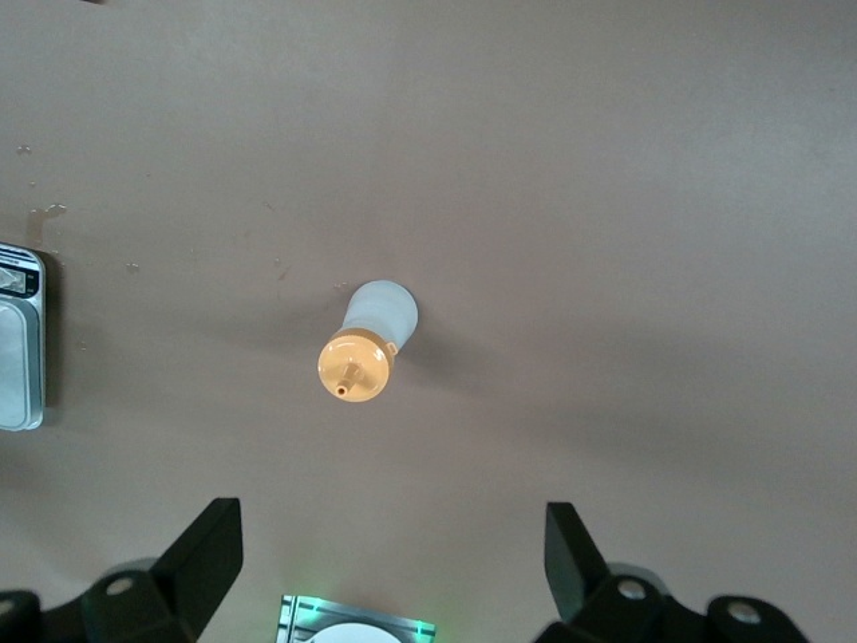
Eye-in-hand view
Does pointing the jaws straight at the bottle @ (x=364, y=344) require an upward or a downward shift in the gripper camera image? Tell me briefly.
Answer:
In the picture, up.
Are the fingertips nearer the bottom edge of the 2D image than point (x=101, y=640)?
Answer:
No.
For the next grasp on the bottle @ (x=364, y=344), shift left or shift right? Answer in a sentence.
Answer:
Pretty sure it's left.
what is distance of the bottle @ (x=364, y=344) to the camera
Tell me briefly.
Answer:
Around 14.7 in.
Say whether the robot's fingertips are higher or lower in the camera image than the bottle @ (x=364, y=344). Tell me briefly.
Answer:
The robot's fingertips are lower in the camera image.
